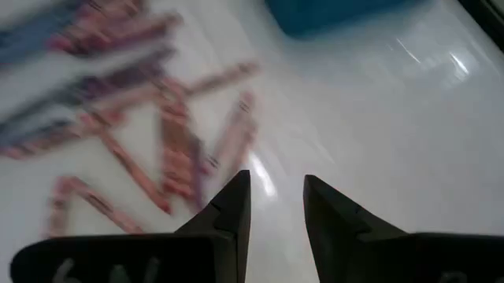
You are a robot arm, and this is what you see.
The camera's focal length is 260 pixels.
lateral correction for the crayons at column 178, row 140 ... Left
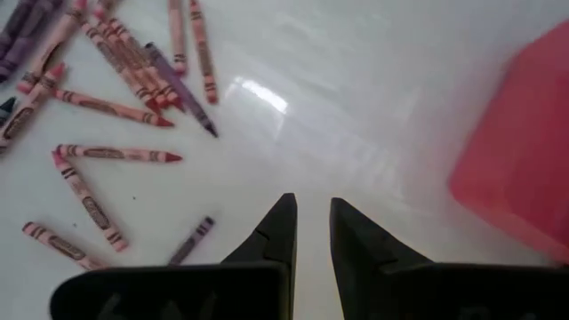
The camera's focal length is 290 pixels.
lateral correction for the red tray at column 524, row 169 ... Right
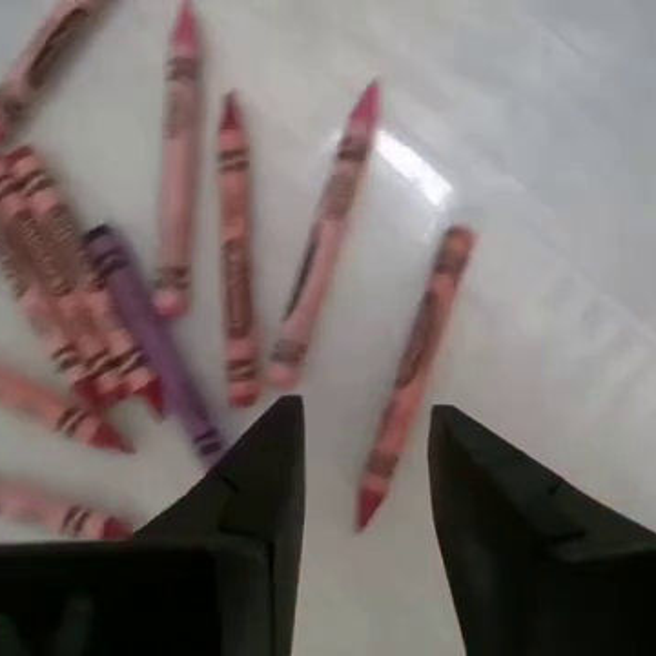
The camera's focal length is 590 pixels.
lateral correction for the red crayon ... Right
